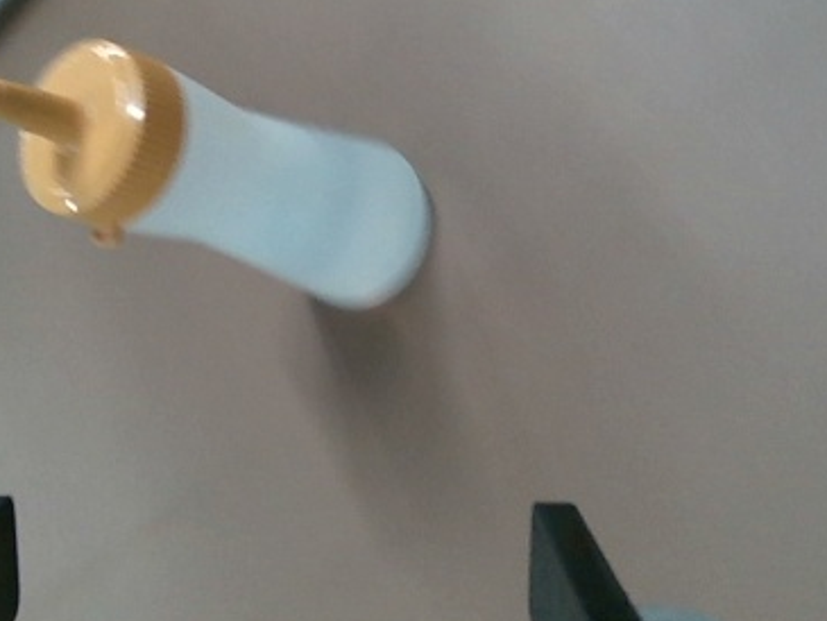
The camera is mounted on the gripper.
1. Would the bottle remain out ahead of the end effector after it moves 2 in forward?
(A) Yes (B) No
(A) Yes
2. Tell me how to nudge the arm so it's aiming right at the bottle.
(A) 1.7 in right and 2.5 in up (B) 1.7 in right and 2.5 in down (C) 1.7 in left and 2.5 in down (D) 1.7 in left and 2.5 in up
(D) 1.7 in left and 2.5 in up
